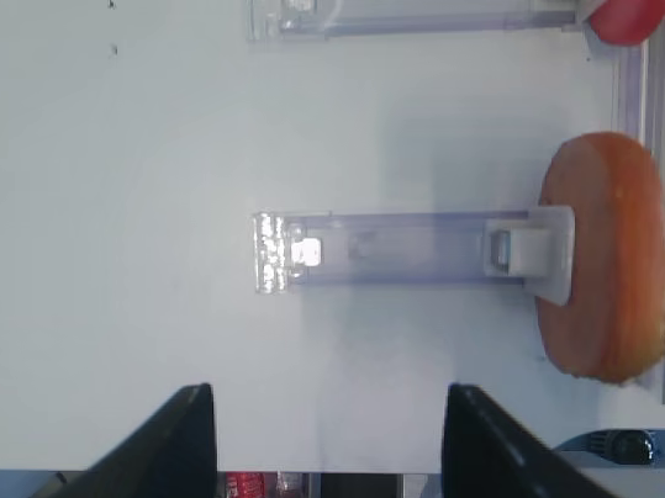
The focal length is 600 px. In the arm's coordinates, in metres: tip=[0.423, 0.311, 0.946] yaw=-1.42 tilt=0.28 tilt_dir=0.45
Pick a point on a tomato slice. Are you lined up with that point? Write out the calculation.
Tomato slice: pixel (622, 21)
Going straight down, the gripper lands at: (354, 289)
Error right in the picture ≈ 0.099 m
Error up in the picture ≈ 0.106 m
Picture right, in the arm's axes = (cos(yaw), sin(yaw)) = (cos(-1.42), sin(-1.42)) = (0.150, -0.989)
Picture up, in the arm's axes = (-sin(yaw), cos(yaw)) = (0.989, 0.150)
Move = error right * picture right + error up * picture up = 0.099 * (0.150, -0.989) + 0.106 * (0.989, 0.150) = (0.120, -0.082) m
New position = tip + move = (0.423, 0.311) + (0.120, -0.082) = (0.543, 0.229) m
Length of the move = sqrt(0.120^2 + (-0.082)^2) = 0.145 m
Lined up (within 0.02 m)? 0.145 >= 0.02, so no
